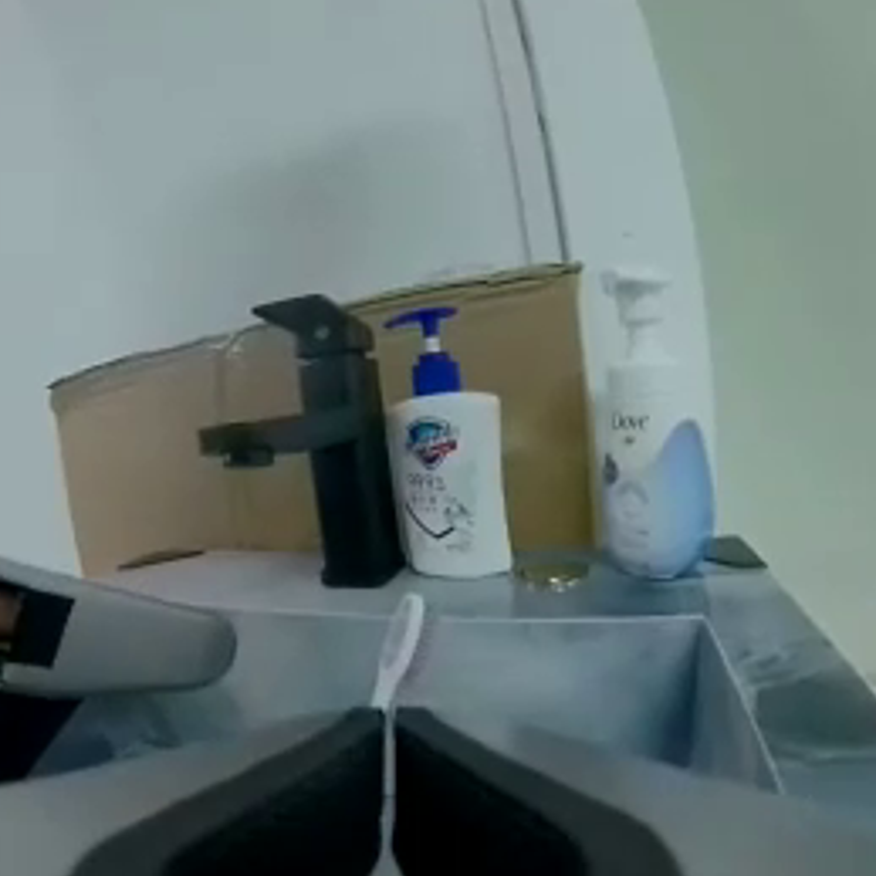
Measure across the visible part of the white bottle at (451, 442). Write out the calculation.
Actual size ≈ 6.8 cm
Edges: (389, 448), (497, 438)
Size in the image = √((497 - 389)² + (448 - 438)²) = 108 px
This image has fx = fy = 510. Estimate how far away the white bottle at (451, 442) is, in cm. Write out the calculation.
Distance = focal length · actual size / size in the image = 510 · 6.8 / 108 = 32.1 cm
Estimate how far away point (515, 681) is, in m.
0.250
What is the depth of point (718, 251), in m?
0.345
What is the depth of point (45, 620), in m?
0.117
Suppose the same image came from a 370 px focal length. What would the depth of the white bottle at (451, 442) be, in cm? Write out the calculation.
Distance = focal length · actual size / size in the image = 370 · 6.8 / 108 = 23.3 cm
